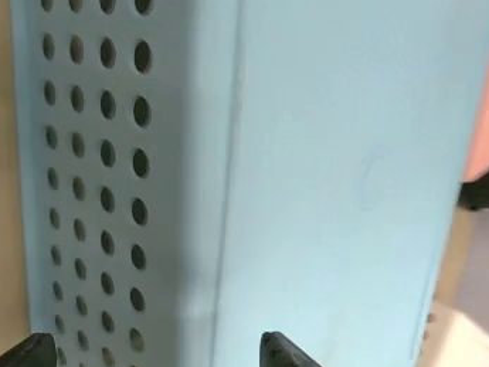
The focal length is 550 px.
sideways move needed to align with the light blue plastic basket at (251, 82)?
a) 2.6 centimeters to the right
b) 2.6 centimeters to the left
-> a) 2.6 centimeters to the right
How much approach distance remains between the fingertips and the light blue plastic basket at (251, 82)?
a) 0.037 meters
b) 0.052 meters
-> b) 0.052 meters
